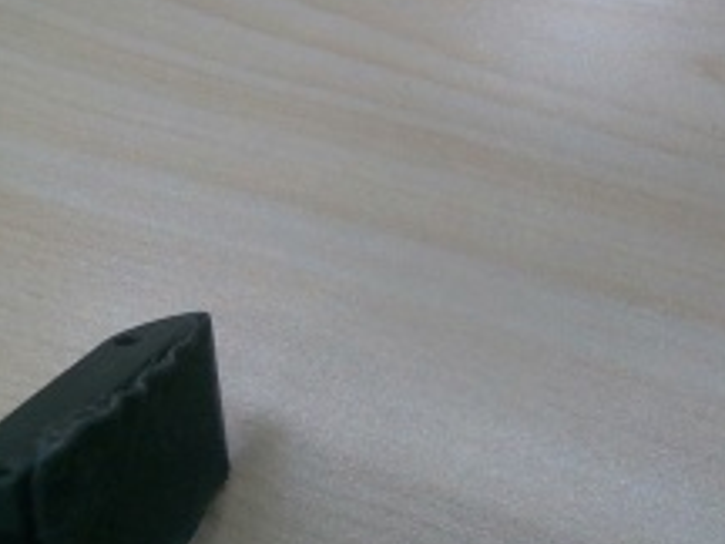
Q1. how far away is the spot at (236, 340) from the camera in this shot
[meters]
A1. approx. 0.118 m

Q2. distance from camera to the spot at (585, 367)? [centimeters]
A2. approx. 10.7 cm

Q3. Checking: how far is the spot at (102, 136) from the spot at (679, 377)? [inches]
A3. approx. 4.3 in

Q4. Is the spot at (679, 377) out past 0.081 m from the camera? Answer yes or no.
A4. yes

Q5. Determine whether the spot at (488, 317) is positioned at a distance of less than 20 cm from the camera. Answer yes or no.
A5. yes

